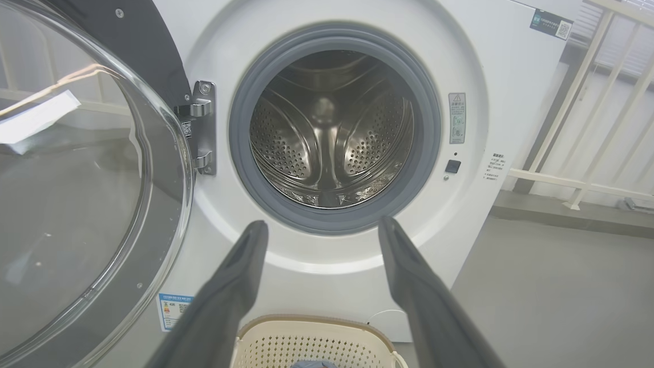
front-most of the point at (x=491, y=93), the point at (x=92, y=343): the point at (x=92, y=343)
Distance (the point at (x=216, y=88), the point at (x=574, y=116)): 1512 mm
nearest pick (the point at (x=148, y=92), the point at (x=216, y=88)): the point at (x=148, y=92)
sensor-to-point at (x=274, y=199) distance: 457 mm
the point at (x=574, y=116) depth from viewpoint: 1204 mm
